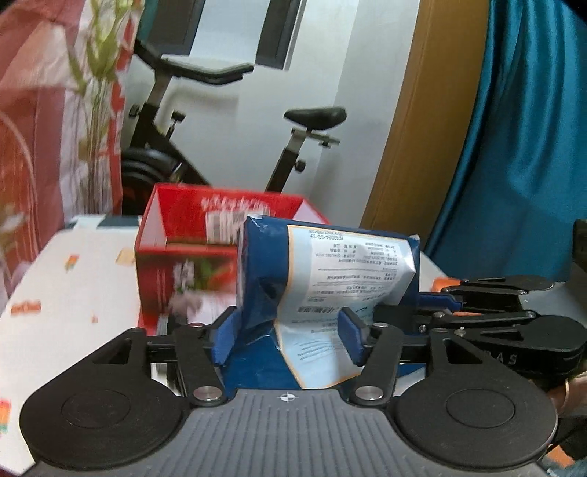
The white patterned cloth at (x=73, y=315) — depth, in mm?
approximately 292 mm
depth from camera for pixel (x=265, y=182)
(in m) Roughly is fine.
approximately 1.33 m
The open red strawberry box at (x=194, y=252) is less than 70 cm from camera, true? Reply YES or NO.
YES
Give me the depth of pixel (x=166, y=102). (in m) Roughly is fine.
approximately 1.02 m
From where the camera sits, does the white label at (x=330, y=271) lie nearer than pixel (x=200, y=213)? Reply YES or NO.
YES
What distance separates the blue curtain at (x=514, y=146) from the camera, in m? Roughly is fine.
approximately 0.46 m
